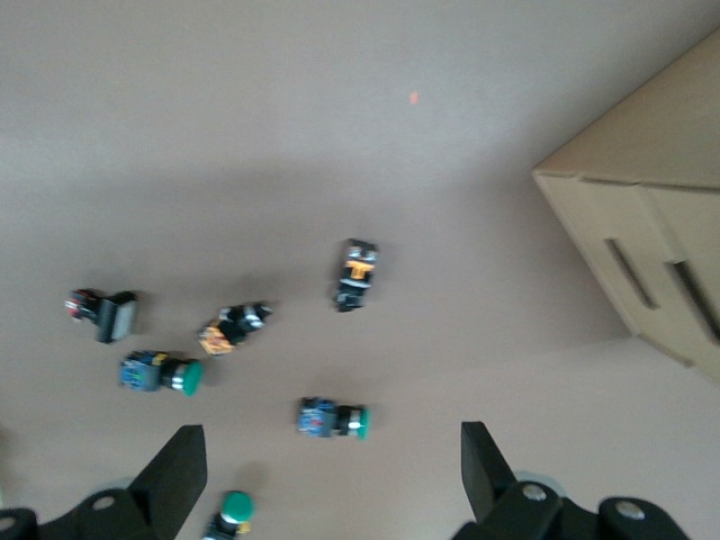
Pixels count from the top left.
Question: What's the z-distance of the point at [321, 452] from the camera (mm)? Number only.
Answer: 534

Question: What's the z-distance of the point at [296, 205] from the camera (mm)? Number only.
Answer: 455

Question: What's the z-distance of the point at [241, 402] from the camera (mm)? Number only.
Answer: 510

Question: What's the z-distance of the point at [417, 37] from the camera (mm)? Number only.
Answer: 419

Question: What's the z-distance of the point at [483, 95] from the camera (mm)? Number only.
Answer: 435

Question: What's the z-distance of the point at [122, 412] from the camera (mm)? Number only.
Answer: 506

